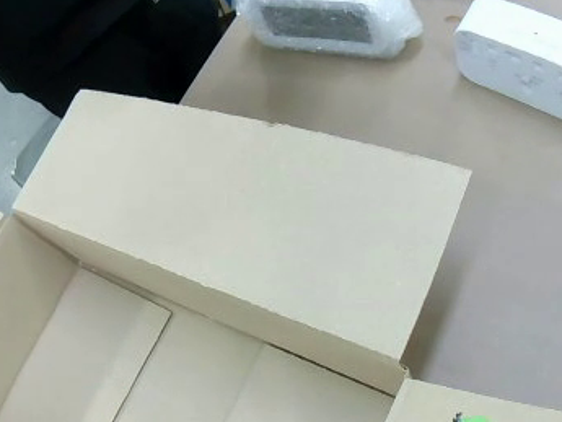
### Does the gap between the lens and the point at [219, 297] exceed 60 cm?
No

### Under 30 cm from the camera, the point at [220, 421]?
No

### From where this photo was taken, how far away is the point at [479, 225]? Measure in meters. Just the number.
0.441

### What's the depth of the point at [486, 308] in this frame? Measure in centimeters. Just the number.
40.8

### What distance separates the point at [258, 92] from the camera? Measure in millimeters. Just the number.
582

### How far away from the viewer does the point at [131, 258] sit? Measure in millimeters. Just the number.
406

